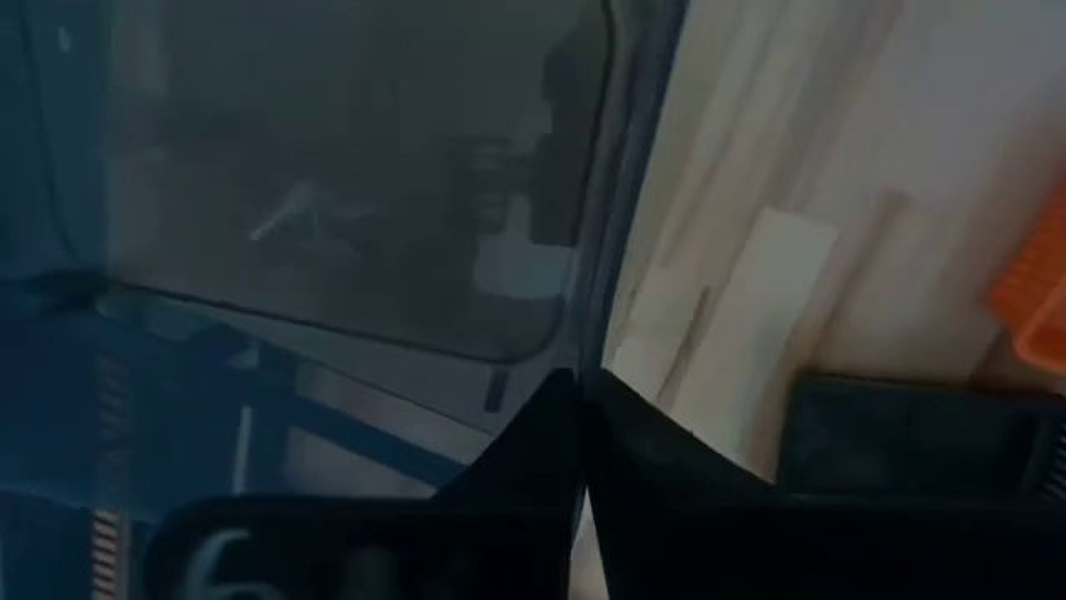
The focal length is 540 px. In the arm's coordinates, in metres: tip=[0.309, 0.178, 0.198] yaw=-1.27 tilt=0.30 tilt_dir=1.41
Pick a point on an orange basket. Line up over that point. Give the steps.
Orange basket: pixel (1026, 300)
Spot straight below the gripper: (652, 262)
Error right in the picture ≈ 0.168 m
Error up in the picture ≈ -0.009 m
Picture right, in the arm's axes = (cos(yaw), sin(yaw)) = (cos(-1.27), sin(-1.27)) = (0.296, -0.955)
Picture up, in the arm's axes = (-sin(yaw), cos(yaw)) = (0.955, 0.296)
Move = error right × picture right + error up × picture up = 0.168 × (0.296, -0.955) + (-0.009) × (0.955, 0.296) = (0.041, -0.163) m
Goal = tip + move = (0.309, 0.178) + (0.041, -0.163) = (0.350, 0.015) m
Length of the move = √(0.041² + (-0.163)²) = 0.168 m
Already lined up (within 0.02 m)? 0.168 ≥ 0.02, so no
